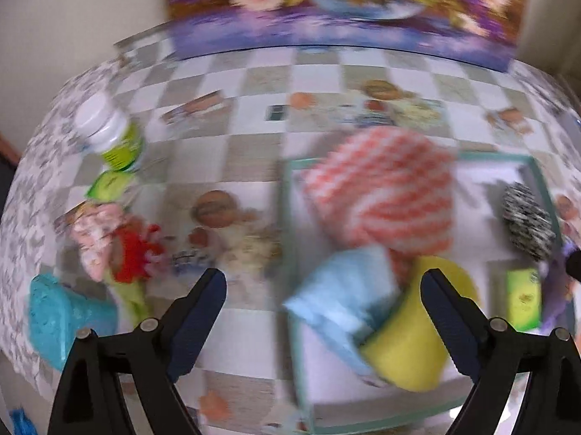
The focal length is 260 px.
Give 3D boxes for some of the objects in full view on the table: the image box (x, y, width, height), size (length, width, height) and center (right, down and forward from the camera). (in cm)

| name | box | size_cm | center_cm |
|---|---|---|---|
| red toy | [111, 218, 54, 66] | [7.2, 6.3, 3.7] | [-14.8, 3.1, 22.4] |

